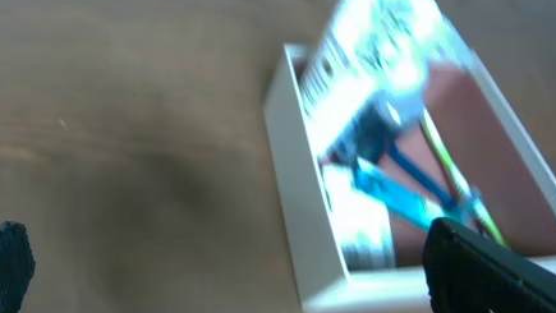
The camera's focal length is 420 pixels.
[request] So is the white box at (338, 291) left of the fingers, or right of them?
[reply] Hmm, right.
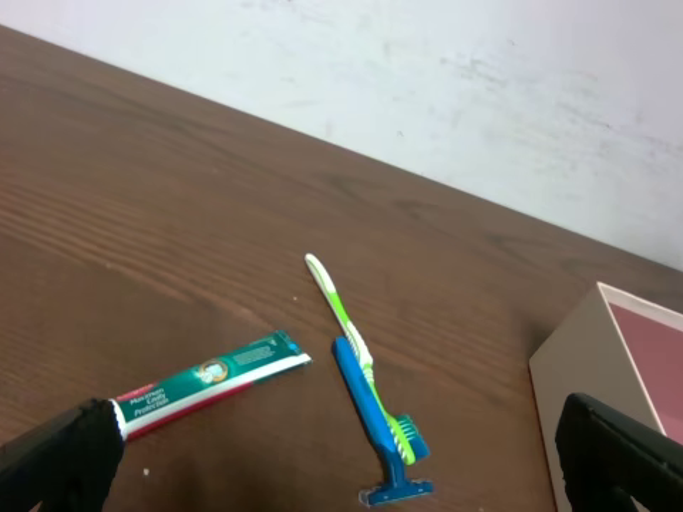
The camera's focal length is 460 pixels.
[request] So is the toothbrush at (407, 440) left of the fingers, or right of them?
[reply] Hmm, right.
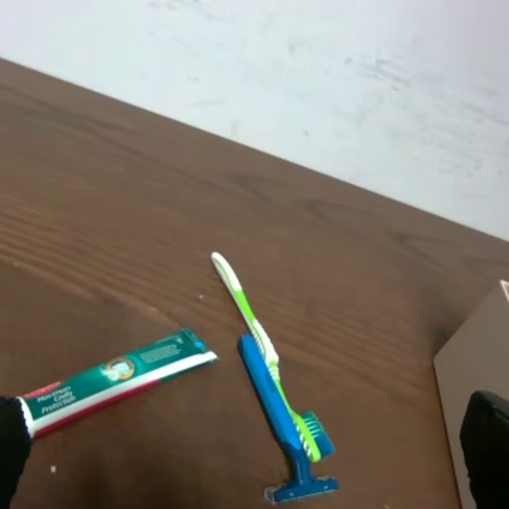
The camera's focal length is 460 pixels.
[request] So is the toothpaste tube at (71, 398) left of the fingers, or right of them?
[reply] Hmm, left.
